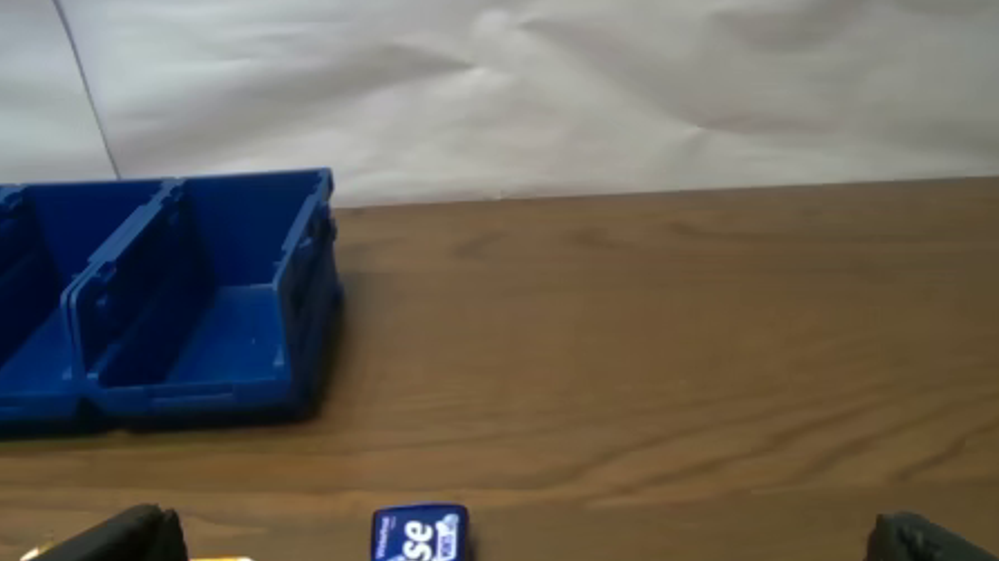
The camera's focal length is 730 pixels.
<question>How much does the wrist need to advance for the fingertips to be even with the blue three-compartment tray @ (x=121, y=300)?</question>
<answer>24.8 cm</answer>
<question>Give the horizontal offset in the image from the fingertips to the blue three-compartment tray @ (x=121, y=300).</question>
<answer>Left by 21.5 cm</answer>
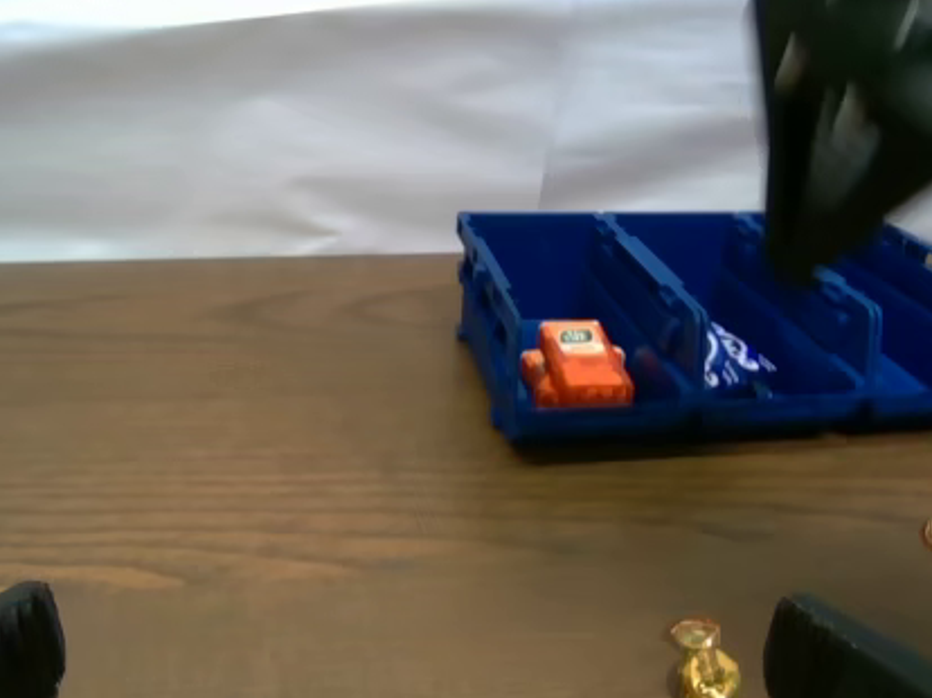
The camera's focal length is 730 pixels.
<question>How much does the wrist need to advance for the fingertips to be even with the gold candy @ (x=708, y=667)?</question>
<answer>13.0 cm</answer>
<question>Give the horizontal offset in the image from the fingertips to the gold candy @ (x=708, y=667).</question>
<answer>Right by 10.8 cm</answer>
